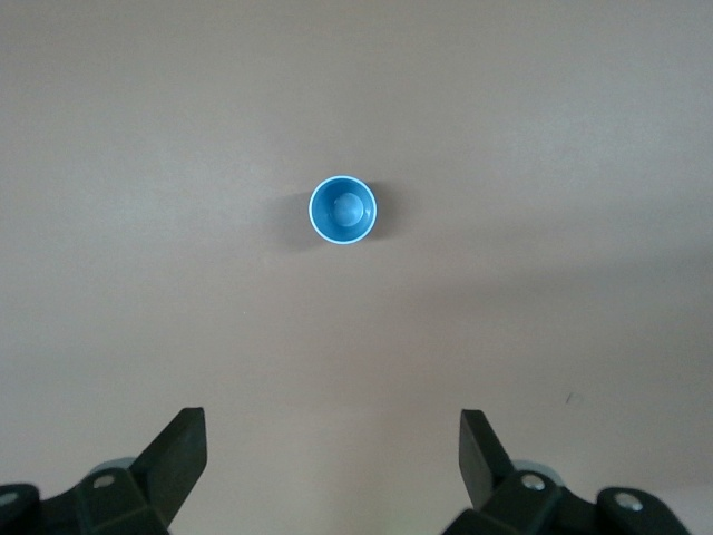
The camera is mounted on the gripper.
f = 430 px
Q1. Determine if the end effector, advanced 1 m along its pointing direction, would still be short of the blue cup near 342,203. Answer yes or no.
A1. No.

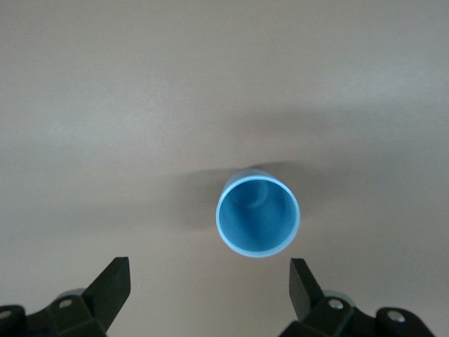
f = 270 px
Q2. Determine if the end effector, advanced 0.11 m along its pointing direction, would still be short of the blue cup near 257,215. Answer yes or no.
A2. Yes.

